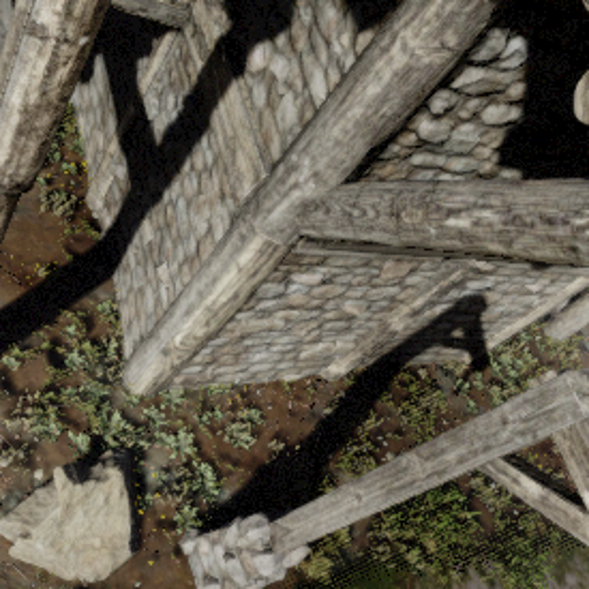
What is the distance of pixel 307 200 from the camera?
5.44m

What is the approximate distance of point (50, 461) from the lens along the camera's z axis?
714cm

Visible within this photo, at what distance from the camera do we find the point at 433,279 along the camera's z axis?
7.52m

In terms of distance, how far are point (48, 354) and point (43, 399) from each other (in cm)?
57

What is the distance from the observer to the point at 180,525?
7285mm

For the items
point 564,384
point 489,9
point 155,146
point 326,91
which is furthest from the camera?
point 155,146

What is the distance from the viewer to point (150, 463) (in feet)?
24.9

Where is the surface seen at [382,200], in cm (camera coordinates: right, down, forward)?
(61, -64, 476)

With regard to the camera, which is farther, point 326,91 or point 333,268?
point 333,268

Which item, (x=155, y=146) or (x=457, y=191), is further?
(x=155, y=146)

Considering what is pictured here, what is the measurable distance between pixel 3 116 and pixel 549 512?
403 centimetres

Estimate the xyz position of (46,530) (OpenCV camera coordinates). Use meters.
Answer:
(-2.35, 2.25, 6.38)

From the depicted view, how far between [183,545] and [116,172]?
4368 mm

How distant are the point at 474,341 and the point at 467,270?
2.80 metres

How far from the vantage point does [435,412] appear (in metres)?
9.75

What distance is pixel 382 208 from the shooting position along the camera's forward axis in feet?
15.6

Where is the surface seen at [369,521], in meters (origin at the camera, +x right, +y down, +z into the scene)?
(0.93, 2.83, 8.35)

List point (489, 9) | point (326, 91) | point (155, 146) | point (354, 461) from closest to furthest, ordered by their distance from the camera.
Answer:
point (489, 9) → point (326, 91) → point (155, 146) → point (354, 461)

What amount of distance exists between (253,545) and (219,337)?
214cm

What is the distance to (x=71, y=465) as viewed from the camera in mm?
6681

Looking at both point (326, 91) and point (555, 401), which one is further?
point (326, 91)

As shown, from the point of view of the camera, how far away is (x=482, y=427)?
4.38m

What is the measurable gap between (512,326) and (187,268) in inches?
199
